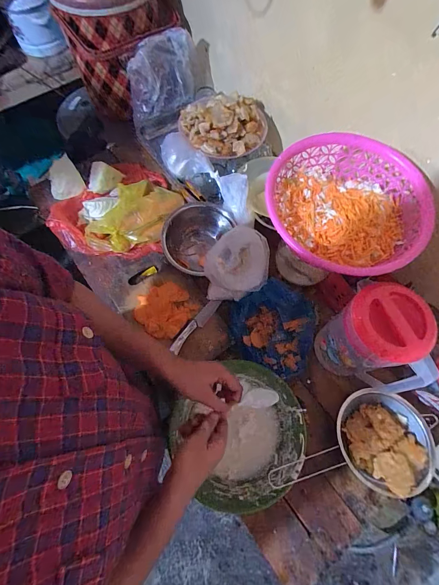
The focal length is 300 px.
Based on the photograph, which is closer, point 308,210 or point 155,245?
point 308,210

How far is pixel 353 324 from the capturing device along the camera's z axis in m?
0.49

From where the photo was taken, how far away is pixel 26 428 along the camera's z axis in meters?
0.22

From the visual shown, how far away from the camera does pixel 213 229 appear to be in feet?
2.35

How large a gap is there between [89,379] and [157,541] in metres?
0.24

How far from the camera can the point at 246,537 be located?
1172 mm

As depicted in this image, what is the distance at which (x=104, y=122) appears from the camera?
39.36 inches

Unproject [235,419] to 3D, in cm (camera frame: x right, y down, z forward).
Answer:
(3.2, 24.9, 58.1)

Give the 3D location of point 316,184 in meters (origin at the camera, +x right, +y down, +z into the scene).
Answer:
(0.175, -0.196, 0.537)

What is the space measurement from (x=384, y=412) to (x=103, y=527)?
526 mm

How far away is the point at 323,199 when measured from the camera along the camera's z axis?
51.7cm

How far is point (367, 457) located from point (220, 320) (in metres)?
0.37

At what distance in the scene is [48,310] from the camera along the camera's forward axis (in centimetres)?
25.8

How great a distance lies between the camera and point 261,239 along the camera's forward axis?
2.025 feet

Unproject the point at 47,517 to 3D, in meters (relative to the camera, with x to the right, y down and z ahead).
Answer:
(-0.121, 0.158, 0.209)

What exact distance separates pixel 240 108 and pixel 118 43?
403 millimetres

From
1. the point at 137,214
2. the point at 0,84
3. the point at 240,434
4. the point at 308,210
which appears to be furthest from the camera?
the point at 0,84

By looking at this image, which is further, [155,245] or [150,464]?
[155,245]

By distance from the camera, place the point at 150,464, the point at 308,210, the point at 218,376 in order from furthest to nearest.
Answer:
the point at 308,210, the point at 218,376, the point at 150,464

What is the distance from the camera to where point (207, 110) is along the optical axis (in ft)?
2.39

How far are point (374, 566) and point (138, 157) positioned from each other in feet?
5.78

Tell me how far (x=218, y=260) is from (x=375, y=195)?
297 millimetres

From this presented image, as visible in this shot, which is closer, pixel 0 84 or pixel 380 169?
pixel 380 169
